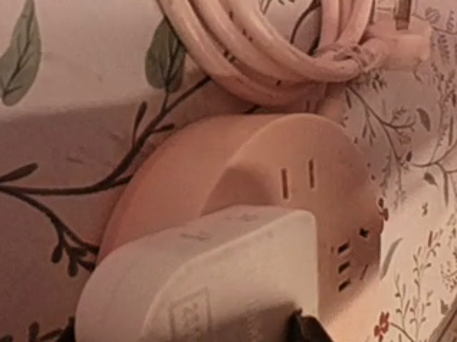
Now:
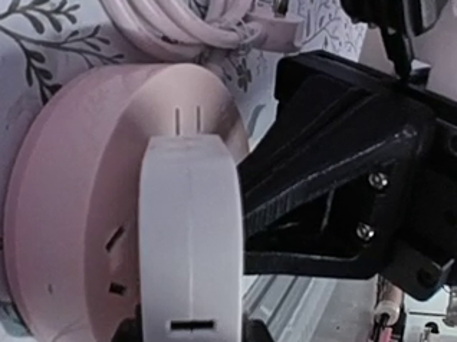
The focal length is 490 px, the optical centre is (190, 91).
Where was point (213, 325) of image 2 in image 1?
moved
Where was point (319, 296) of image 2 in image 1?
out of view
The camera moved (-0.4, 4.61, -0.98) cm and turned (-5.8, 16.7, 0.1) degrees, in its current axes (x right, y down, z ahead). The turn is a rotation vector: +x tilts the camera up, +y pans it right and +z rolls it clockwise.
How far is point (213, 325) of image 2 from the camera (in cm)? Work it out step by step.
Match in image 1: it moved, so can't triangulate
Estimated depth: about 7.3 cm
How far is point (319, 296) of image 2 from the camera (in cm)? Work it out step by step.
Match in image 1: out of view, so can't triangulate
Estimated depth: about 40.0 cm
